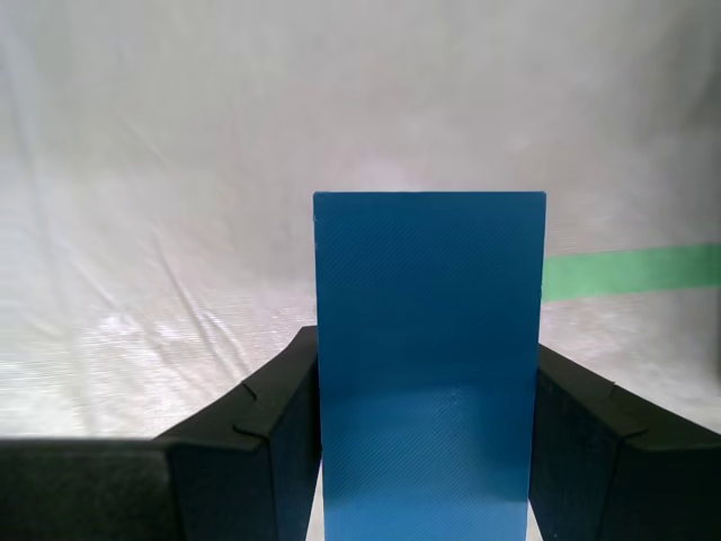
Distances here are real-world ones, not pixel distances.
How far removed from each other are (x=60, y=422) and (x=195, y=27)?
18.0cm

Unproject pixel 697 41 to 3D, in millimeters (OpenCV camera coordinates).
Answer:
(126, -89, 168)

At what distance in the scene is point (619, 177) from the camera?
0.586 feet

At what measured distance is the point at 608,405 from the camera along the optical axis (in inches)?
2.60

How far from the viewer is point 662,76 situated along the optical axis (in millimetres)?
170

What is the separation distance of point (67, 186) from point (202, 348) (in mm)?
86

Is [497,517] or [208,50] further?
[208,50]

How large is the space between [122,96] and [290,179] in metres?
0.072

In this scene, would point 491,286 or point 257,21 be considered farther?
point 257,21

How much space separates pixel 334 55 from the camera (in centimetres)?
16.8

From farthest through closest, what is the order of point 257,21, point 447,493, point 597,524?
point 257,21 > point 447,493 > point 597,524

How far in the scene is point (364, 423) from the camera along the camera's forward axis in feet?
0.269

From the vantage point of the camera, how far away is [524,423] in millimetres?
82

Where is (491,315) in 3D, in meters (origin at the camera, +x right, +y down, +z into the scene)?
(0.022, 0.007, 0.079)

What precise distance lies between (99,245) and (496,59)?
0.177 metres

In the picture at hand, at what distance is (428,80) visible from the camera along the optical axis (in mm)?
170

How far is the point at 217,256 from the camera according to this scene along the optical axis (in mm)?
184

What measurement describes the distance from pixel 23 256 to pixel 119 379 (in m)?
0.065

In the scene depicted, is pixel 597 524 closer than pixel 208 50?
Yes

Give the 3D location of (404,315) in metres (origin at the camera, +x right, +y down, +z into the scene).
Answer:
(0.006, 0.007, 0.079)

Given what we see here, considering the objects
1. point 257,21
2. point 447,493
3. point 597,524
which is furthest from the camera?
point 257,21

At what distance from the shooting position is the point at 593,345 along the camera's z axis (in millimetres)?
194

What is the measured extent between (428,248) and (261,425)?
0.128ft
